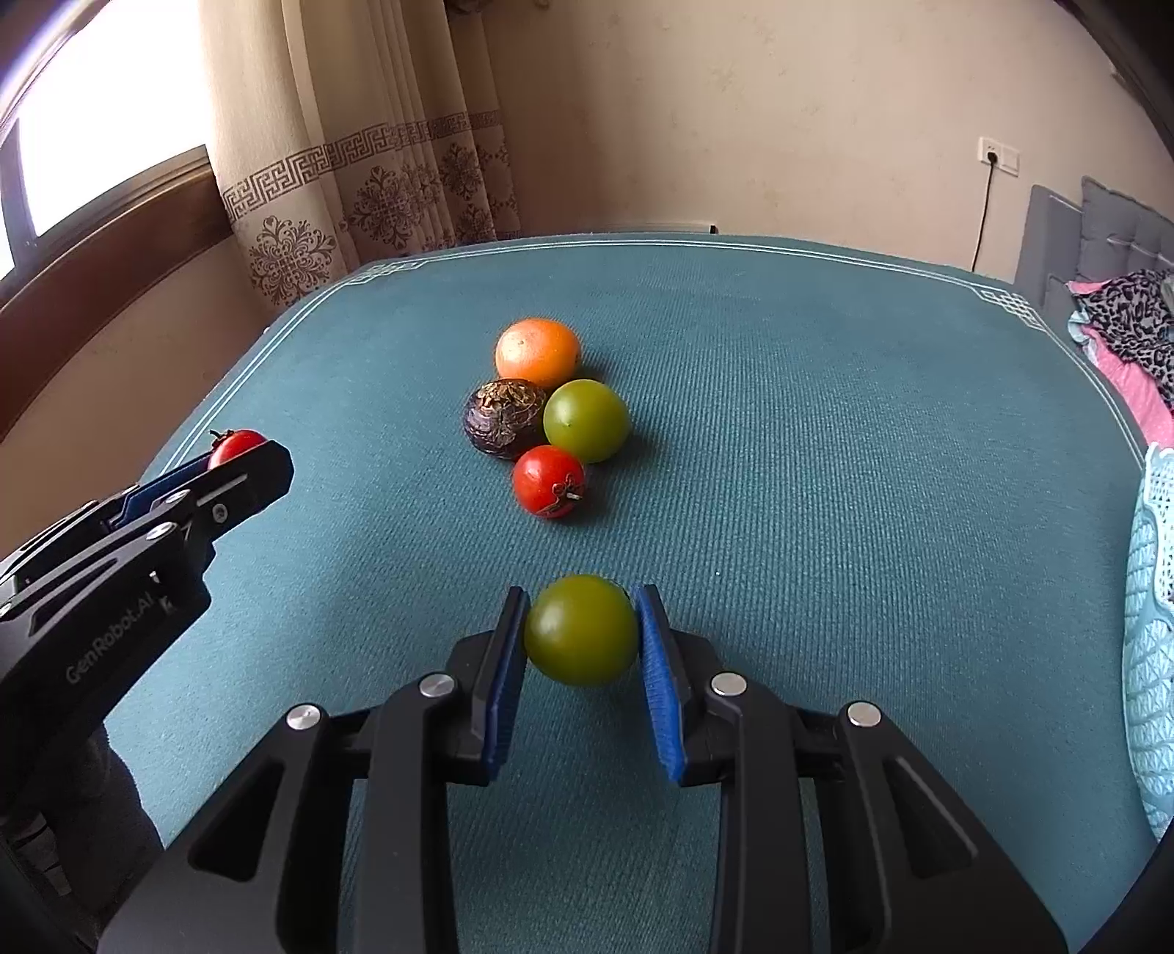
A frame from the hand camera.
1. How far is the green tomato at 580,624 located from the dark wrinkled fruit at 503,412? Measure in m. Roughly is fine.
The straight-line distance between the green tomato at 580,624 and the dark wrinkled fruit at 503,412 is 0.11 metres.
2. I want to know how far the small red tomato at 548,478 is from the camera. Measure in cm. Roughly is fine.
In camera coordinates, the small red tomato at 548,478 has a depth of 16 centimetres.
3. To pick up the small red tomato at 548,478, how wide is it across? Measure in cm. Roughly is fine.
The estimated width of the small red tomato at 548,478 is 3 centimetres.
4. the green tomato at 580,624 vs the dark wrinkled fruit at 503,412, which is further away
Of the pair the green tomato at 580,624 and the dark wrinkled fruit at 503,412, the one farther out is the dark wrinkled fruit.
